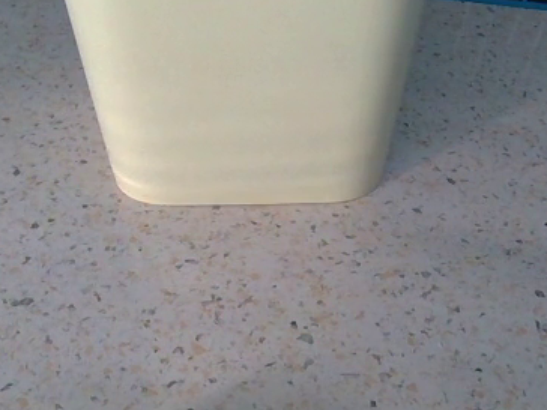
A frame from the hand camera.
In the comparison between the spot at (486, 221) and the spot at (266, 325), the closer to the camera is the spot at (266, 325).
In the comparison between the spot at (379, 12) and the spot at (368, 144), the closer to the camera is the spot at (379, 12).
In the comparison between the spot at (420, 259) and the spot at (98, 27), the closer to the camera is the spot at (98, 27).
